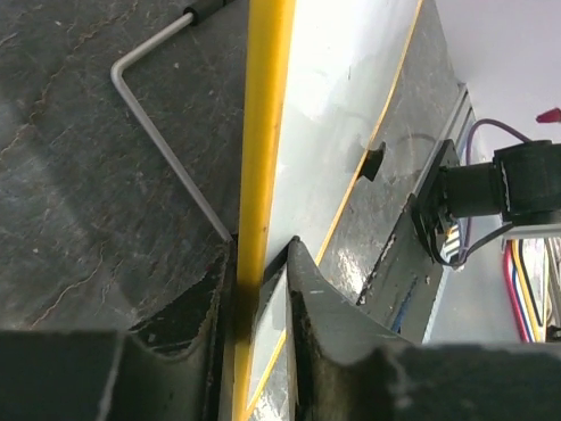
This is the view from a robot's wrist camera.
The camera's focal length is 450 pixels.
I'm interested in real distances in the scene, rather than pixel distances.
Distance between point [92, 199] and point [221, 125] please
approx. 9.3 centimeters
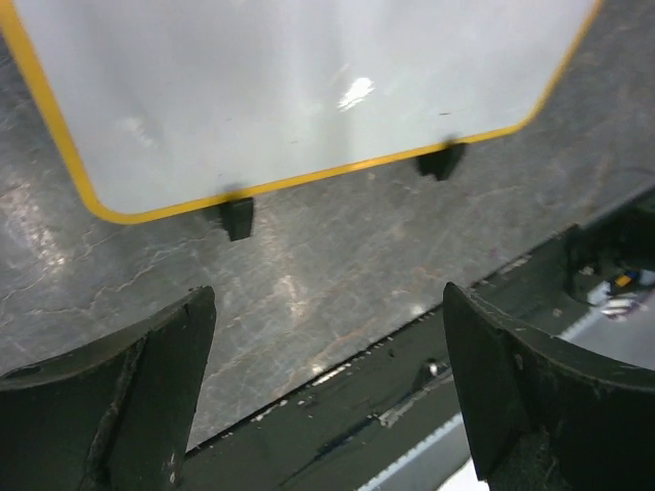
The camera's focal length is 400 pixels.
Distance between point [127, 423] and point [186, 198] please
approx. 13.3 centimeters
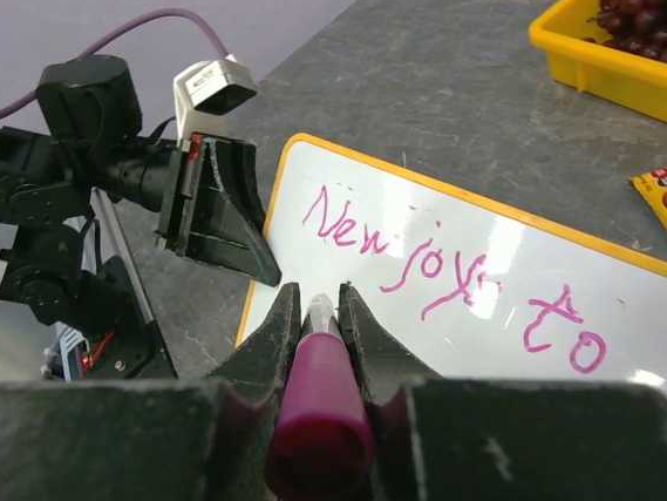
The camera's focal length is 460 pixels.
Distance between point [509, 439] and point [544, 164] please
approx. 42.7 centimeters
